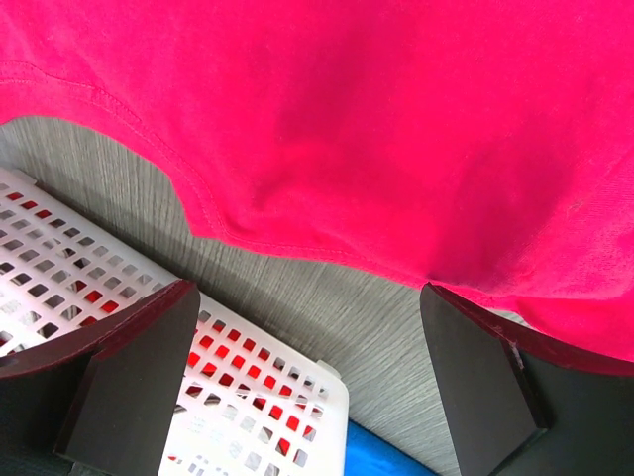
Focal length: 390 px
point (293, 227) depth (from camera)	6.8 inches
depth reading for point (335, 206)	6.1 inches
less depth (point (174, 164) vs point (29, 416))	point (29, 416)
estimated depth of point (153, 274)	9.2 inches
point (174, 164) → point (160, 178) length	1.1 inches
real distance point (335, 206) to point (293, 227)	1.0 inches
